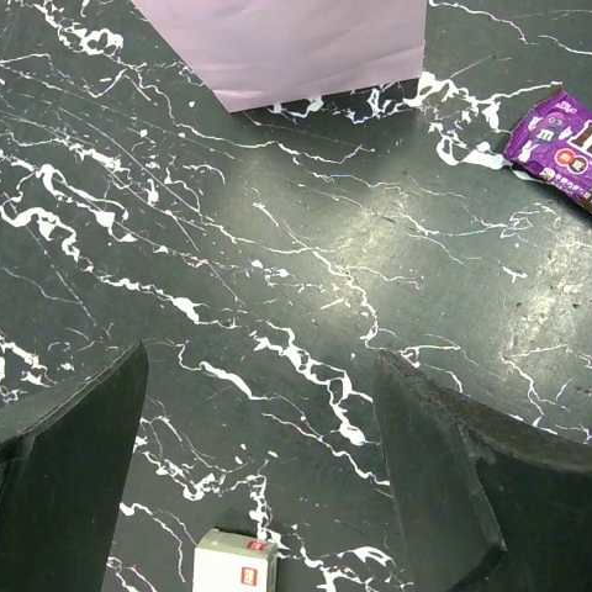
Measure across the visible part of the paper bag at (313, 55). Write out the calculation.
Actual span ≈ 16.1 cm
Edge pixels: (179, 55), (422, 55)
Span in pixels = 422 - 179 = 243 px
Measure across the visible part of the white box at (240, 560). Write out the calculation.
Actual span ≈ 5.8 cm
Edge pixels: (195, 560), (275, 560)
Span in pixels = 275 - 195 = 80 px
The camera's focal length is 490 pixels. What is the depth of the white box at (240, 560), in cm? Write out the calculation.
Depth = focal length · actual span / span in pixels = 490 · 5.8 / 80 = 35.5 cm
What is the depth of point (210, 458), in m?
0.385
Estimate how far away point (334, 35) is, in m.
0.283
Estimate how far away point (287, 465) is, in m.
0.368
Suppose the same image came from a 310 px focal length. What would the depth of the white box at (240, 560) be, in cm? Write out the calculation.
Depth = focal length · actual span / span in pixels = 310 · 5.8 / 80 = 22.5 cm
